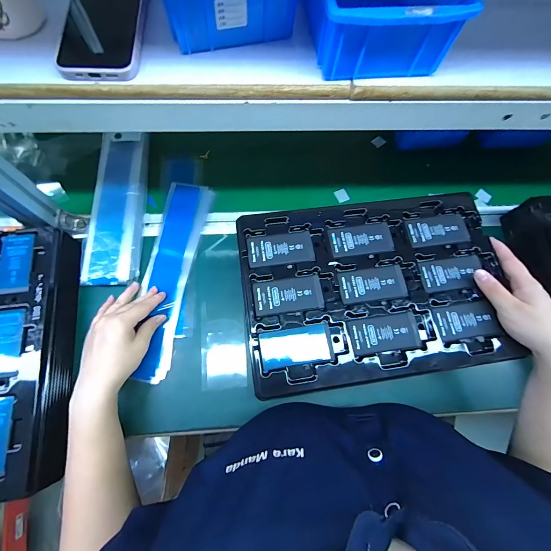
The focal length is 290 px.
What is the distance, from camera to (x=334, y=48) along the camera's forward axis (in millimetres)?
271

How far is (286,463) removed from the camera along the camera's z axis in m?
0.249

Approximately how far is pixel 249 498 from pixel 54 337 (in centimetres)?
33.2

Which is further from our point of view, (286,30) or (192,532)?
(286,30)

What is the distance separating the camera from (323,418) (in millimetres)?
307

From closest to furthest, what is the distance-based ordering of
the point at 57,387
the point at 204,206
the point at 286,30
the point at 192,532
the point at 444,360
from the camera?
the point at 192,532
the point at 286,30
the point at 444,360
the point at 57,387
the point at 204,206

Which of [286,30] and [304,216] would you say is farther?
[304,216]

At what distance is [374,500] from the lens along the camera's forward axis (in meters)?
0.208

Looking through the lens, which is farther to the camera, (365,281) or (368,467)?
(365,281)

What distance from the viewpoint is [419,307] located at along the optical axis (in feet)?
1.196

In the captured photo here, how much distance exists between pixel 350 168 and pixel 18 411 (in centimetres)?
61.6

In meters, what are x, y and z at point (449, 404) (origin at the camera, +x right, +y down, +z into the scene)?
(0.261, 0.193, 0.442)

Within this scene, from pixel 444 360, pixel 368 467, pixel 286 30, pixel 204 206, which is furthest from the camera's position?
pixel 204 206

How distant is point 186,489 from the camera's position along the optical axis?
0.258 m

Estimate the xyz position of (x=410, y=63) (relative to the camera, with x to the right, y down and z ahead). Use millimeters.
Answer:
(135, -211, 294)

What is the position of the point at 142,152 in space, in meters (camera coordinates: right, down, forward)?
(-0.229, -0.212, 0.508)

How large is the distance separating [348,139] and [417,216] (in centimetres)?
23.9

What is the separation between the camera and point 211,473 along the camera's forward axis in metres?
0.264

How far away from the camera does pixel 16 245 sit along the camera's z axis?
414mm

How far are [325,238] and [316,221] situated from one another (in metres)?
0.026

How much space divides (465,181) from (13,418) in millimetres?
834

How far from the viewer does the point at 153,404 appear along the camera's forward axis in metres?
0.407

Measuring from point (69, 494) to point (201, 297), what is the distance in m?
0.271
